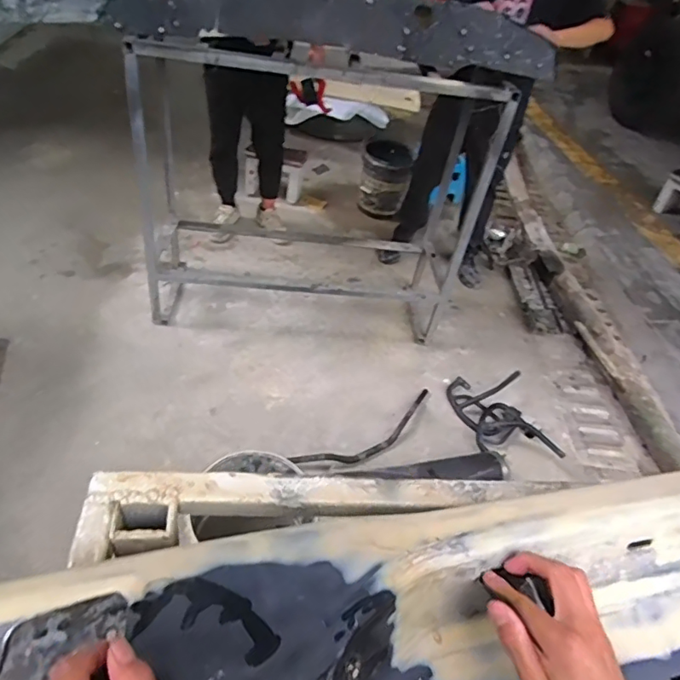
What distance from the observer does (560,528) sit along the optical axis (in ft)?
1.618

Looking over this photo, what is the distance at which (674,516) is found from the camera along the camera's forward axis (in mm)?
512

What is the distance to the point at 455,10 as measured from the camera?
152.7cm

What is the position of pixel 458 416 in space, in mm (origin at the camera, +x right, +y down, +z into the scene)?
(434, 279, 1926)

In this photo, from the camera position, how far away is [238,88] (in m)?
2.068

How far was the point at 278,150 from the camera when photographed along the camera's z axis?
2399 millimetres

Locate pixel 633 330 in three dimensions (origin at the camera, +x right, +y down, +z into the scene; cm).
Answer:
(130.6, -4.5, 236.3)

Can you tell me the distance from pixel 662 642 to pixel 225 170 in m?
2.330

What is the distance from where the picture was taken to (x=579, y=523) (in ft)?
1.642

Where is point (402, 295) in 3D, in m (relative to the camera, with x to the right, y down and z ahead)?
(0.243, -0.175, 2.025)

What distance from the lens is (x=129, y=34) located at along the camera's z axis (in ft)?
4.607

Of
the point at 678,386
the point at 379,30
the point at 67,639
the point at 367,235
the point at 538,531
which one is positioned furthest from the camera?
the point at 367,235

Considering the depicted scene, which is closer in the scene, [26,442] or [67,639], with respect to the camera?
[67,639]

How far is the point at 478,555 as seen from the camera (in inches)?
17.92

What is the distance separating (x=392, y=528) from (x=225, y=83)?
203.8 cm

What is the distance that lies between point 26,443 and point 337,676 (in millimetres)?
1590

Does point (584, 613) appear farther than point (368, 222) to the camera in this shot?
No

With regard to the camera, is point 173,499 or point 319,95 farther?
point 319,95

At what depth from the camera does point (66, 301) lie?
2042 millimetres

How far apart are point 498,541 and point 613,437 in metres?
1.757

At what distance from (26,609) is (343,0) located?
1616mm

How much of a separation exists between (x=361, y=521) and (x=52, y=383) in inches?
63.57

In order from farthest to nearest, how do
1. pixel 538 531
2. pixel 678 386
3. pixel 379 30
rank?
1. pixel 678 386
2. pixel 379 30
3. pixel 538 531
